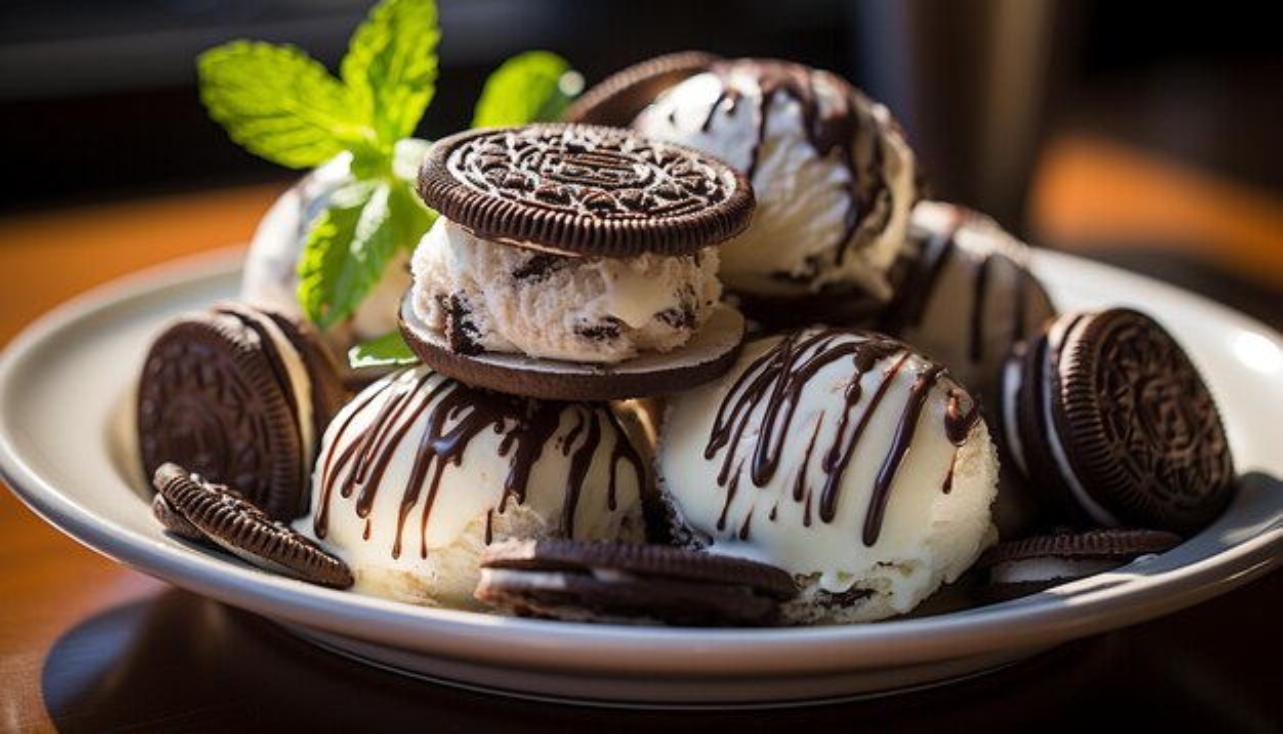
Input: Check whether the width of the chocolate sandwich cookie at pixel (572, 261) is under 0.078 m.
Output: Yes.
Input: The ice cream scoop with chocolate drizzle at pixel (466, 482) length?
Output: Approximately 0.045 m.
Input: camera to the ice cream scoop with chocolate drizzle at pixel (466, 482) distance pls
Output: Approximately 0.321 m.
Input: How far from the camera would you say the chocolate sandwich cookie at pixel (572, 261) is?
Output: Approximately 0.318 m.
